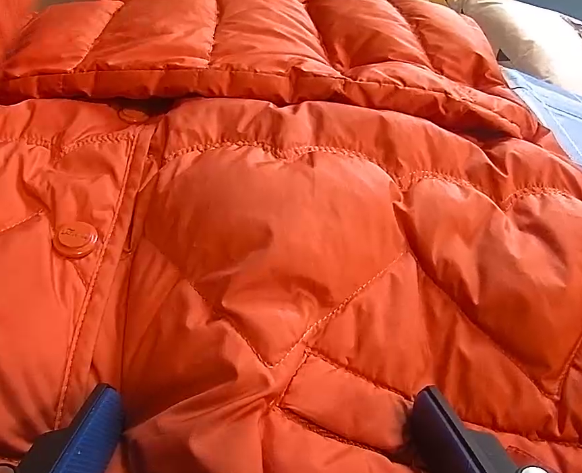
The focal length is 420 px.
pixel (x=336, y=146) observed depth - 7.0 inches
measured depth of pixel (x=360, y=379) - 4.6 inches
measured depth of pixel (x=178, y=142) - 6.8 inches
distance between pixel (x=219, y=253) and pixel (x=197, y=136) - 2.7 inches
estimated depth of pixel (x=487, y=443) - 3.2 inches
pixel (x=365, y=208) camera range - 5.9 inches
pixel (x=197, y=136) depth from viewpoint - 6.9 inches
